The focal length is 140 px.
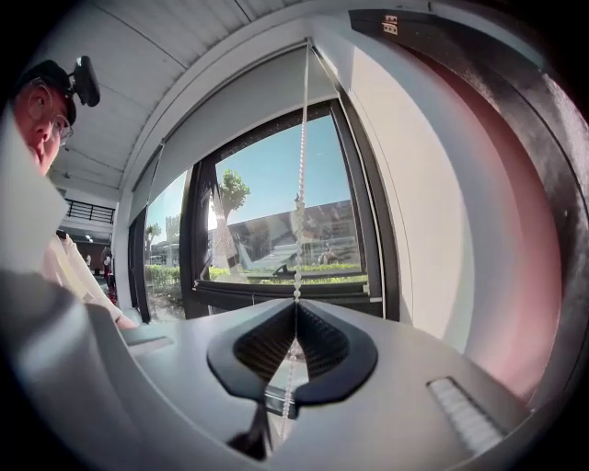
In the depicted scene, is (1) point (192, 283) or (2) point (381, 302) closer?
(2) point (381, 302)

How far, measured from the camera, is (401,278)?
27.7cm

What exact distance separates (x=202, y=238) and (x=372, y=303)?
0.833m

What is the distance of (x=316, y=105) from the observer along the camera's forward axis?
0.483 m

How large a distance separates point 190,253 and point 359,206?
81.0 cm

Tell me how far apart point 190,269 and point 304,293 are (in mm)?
631

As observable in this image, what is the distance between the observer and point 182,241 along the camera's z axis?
615mm

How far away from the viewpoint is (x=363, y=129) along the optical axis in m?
0.353

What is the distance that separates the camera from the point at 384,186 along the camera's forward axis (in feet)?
1.045

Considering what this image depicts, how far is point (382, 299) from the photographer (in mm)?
320

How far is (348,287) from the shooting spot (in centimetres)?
36.3

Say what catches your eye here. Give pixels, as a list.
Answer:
- bead chain [301, 175]
- roller blind [247, 112]

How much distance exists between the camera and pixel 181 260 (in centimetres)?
60.0

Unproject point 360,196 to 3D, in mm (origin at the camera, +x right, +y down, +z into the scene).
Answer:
(174, -102, 367)

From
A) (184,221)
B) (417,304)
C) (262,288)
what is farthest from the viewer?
(184,221)

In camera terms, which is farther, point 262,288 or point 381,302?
point 262,288

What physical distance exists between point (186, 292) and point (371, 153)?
1004 millimetres

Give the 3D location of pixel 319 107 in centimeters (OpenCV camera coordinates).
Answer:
(9.3, -55.3, 48.6)
